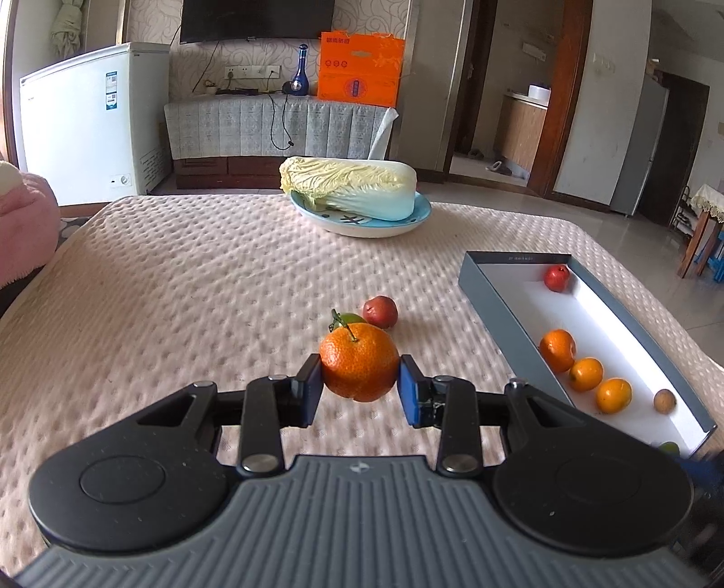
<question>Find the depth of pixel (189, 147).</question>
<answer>around 1532 millimetres</answer>
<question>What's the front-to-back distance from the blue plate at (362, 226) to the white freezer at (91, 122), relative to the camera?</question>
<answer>around 721 millimetres</answer>
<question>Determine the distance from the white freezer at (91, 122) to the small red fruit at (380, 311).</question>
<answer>around 1784 millimetres</answer>
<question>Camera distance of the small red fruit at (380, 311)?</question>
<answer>around 286 millimetres</answer>
